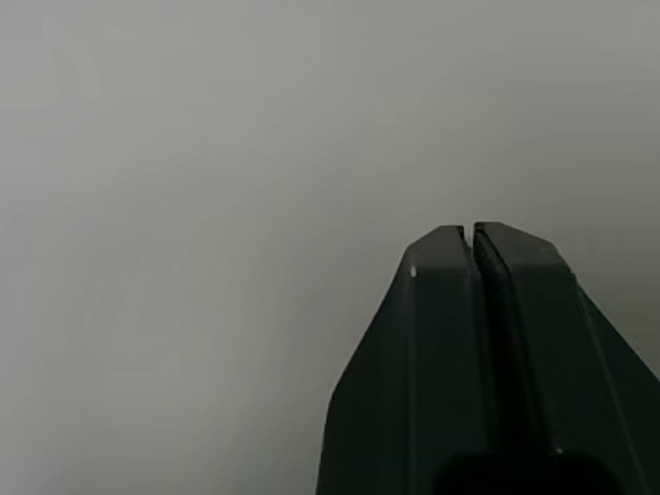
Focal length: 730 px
The depth at the surface at [351, 407] is 2.6 in.
The image puts the surface at [259, 330] at a depth of 4.0 in.
The distance from the camera to the surface at [483, 252] is 3.2 in.
